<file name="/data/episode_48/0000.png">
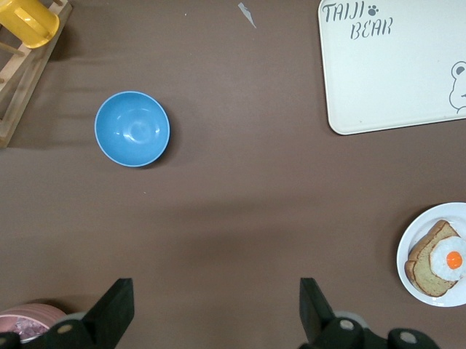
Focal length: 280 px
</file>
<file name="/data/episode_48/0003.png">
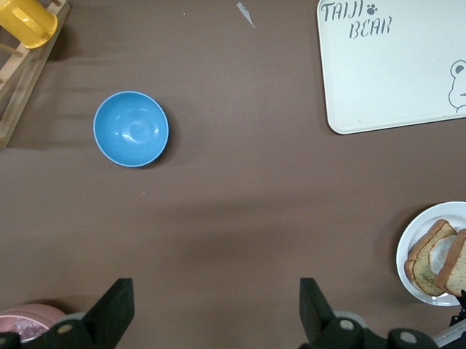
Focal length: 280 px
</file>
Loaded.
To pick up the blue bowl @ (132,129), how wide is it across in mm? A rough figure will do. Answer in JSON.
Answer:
{"answer_mm": 139}
